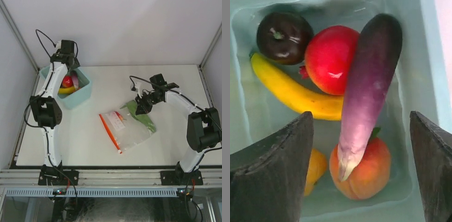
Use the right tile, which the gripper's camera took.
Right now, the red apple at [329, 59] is 11.5 centimetres from the gripper tips.
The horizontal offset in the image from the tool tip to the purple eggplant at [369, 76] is 0.7 centimetres right.
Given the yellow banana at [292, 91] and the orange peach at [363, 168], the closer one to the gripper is the orange peach.
